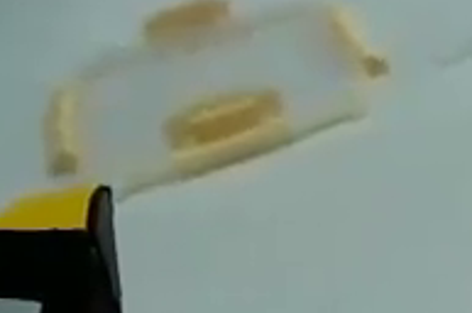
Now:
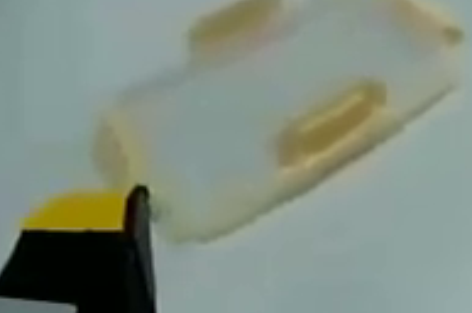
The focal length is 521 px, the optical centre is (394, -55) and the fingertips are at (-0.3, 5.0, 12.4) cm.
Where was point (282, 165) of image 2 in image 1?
[174, 148]
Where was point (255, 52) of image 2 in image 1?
[200, 50]
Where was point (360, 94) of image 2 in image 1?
[253, 100]
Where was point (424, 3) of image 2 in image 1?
[355, 31]
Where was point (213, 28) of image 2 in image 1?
[167, 21]
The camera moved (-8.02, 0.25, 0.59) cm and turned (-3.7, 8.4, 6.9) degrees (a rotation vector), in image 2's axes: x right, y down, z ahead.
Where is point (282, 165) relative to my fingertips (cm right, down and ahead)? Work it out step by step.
In image 1: (174, 148)
Lens distortion: too large to triangulate
Estimated depth ~ 20.8 cm
Right of the camera ~ -4.9 cm
Down from the camera ~ 9.5 cm
From the fingertips = (right, down, depth) - fingertips = (-4.9, 9.5, 20.8) - (-0.3, 5.0, 12.4) = (-4.6, 4.5, 8.4) cm
Between the fingers? no
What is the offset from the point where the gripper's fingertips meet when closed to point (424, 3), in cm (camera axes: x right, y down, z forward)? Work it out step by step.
In image 1: (355, 31)
Lens distortion: small
Without the rotation = (355, 31) rotated by (3.7, -8.4, -6.9) degrees = (286, 7)
Disparity in x = 286 - 424 = -138 px
Pixels from centre = 286 - 394 = -108 px
Depth = (focal length * move right - pixels from centre * move ahead) / disparity = (521 * (-8.02) - (-108) * 0.59) / (-138) = (-4178.42 - (-63.72)) / (-138) = -4114.7 / (-138) = 29.8 cm
Right of the camera = (x - centre x) * depth / focal length = (424 - 394) * 29.8 / 521 = 1.7 cm
Down from the camera = (y - centre y) * depth / focal length = (3 - (-55)) * 29.8 / 521 = 3.3 cm
From the fingertips = (right, down, depth) - fingertips = (1.7, 3.3, 29.8) - (-0.3, 5.0, 12.4) = (2.0, -1.7, 17.4) cm
Between the fingers? no
